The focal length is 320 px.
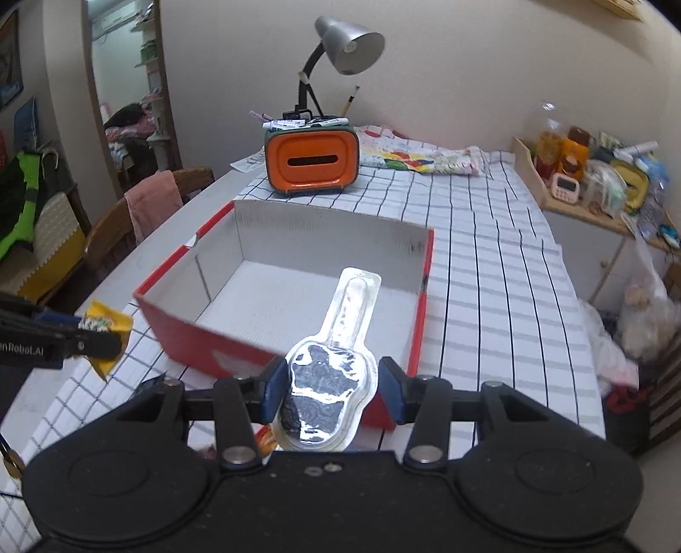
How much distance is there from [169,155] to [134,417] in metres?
3.403

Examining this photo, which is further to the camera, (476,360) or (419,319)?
(476,360)

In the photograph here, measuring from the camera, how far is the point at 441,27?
64.8 cm

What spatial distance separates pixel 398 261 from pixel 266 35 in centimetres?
92.4

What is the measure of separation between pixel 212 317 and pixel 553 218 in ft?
2.479

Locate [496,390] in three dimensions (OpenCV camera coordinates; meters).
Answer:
(0.048, 0.030, 0.082)

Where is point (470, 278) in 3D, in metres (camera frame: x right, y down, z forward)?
(0.211, -0.016, 0.460)

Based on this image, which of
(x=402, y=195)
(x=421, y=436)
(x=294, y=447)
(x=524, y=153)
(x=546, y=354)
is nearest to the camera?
(x=421, y=436)

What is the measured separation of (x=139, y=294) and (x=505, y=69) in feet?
3.410

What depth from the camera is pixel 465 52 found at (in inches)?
26.77

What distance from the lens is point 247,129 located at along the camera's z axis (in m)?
1.023

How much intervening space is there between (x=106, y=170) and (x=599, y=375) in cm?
269.2

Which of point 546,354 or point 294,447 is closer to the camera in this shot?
point 294,447

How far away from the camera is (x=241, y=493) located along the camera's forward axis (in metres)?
0.045

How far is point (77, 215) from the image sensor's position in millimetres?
1424

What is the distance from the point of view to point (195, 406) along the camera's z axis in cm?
8.4

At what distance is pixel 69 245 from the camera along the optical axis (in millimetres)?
1380

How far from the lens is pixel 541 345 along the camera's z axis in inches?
14.11

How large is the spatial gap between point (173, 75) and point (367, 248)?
1.156m

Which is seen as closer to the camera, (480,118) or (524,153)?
(524,153)

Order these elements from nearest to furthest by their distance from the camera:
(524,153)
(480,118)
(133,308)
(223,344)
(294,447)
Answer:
(294,447) < (223,344) < (133,308) < (524,153) < (480,118)

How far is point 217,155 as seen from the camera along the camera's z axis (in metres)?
1.125

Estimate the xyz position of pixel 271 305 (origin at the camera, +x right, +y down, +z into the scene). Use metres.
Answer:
(-0.086, 0.022, 0.423)
